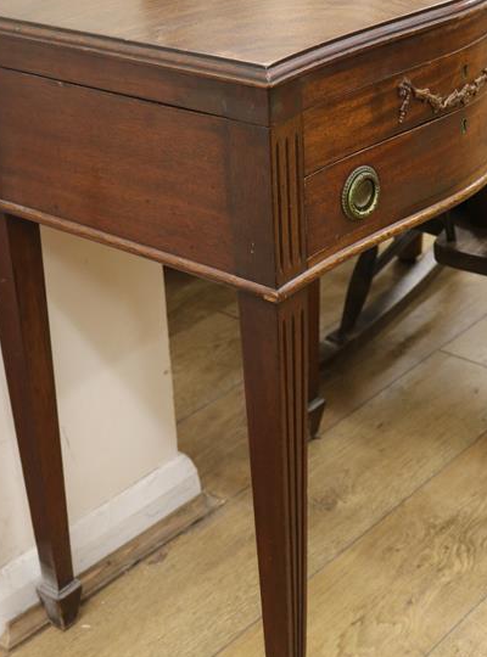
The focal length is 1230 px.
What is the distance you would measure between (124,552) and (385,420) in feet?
1.83

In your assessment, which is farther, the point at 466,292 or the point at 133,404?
the point at 466,292

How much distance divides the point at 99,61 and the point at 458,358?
1283 mm

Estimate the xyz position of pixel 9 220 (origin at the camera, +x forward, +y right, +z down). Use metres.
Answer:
(1.41, -0.27, -0.12)

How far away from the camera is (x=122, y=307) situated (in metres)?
1.70

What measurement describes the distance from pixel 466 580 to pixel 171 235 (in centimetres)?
79

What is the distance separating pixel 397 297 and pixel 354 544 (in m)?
0.71

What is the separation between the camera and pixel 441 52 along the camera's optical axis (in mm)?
1230

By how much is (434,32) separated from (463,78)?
87mm

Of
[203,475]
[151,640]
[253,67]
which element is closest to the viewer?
[253,67]

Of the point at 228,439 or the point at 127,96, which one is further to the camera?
the point at 228,439

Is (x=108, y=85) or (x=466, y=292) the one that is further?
(x=466, y=292)

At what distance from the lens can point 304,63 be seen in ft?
3.52

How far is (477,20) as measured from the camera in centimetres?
127

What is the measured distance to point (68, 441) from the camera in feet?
5.59

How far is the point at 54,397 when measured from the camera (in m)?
1.57

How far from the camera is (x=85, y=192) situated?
1.28 meters

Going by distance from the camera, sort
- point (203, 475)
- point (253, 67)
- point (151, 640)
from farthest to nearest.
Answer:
point (203, 475), point (151, 640), point (253, 67)

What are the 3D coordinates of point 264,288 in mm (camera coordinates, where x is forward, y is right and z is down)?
(1139, 20, -37)

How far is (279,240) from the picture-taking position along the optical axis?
1118mm

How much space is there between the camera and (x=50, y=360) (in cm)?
154

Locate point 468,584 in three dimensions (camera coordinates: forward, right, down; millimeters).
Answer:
(1723, 316, 361)

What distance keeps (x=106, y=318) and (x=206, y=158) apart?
590mm
